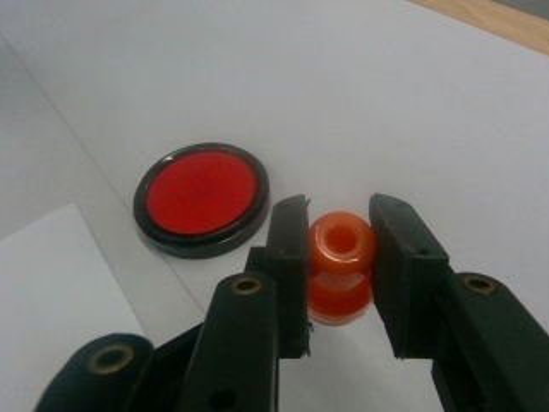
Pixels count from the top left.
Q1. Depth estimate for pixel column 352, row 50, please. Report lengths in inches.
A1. 11.3 inches

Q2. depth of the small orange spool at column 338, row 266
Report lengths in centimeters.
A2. 9.2 centimeters

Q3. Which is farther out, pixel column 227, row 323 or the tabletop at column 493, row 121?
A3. the tabletop at column 493, row 121

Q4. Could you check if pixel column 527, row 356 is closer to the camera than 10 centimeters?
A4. yes

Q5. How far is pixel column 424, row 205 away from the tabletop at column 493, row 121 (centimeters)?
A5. 8.6 centimeters

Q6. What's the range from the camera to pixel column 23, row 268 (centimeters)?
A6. 19.1 centimeters

